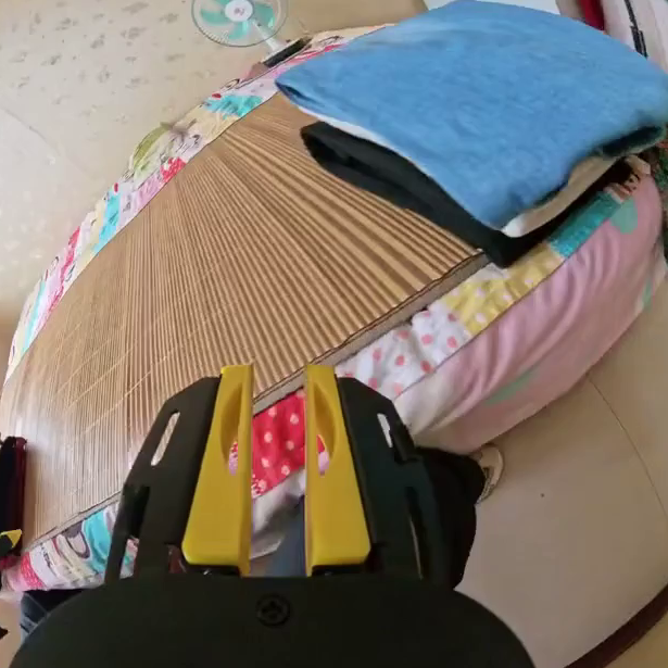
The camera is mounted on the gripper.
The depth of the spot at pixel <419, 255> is 11 inches.
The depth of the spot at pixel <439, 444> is 11 inches.
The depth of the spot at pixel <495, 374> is 10 inches.
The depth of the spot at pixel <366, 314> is 11 inches.
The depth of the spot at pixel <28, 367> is 28 inches.
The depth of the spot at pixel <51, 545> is 11 inches.
